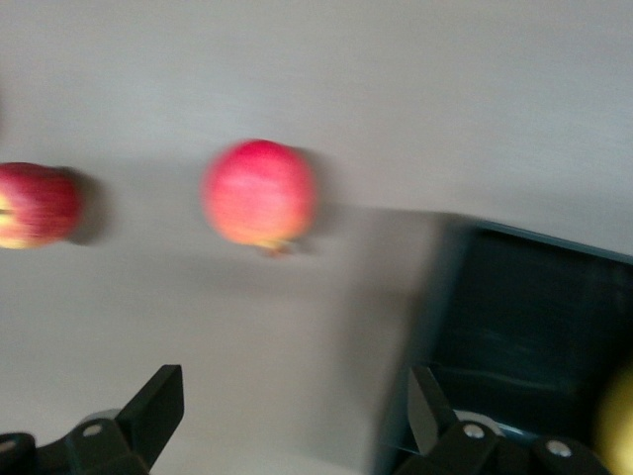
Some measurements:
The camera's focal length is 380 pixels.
The distance separating the apple from the fingertips is 26.8cm.
The lateral correction needed for the box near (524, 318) is to the right.
In the pointing direction, the distance still to close between the jaws and the box is 14.2cm.
